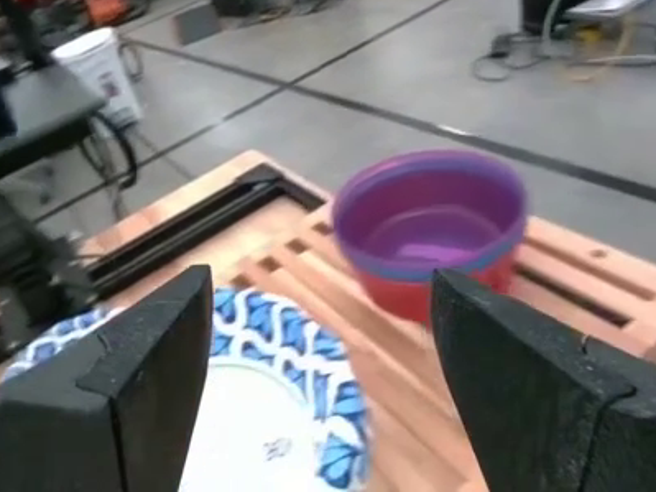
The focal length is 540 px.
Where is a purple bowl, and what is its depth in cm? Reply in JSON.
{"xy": [429, 209], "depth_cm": 38.6}
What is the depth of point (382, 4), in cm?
450.8
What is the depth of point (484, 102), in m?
2.734
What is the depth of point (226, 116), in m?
3.457
